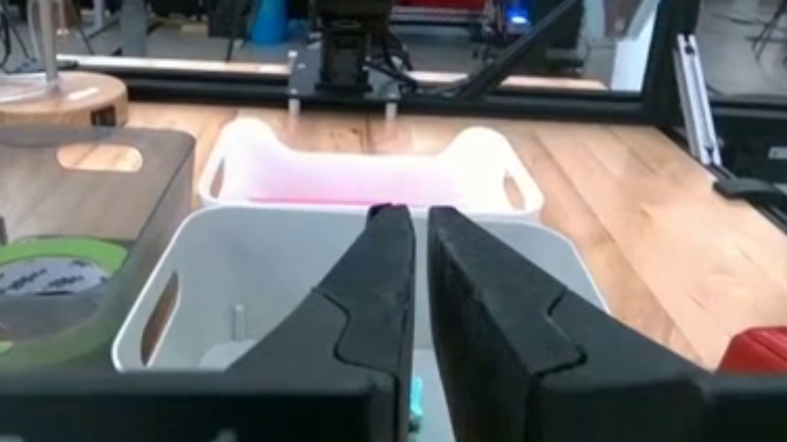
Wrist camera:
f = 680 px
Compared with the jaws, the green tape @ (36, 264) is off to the left.
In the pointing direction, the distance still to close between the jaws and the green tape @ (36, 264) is 24.2cm.
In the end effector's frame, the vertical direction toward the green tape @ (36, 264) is down.
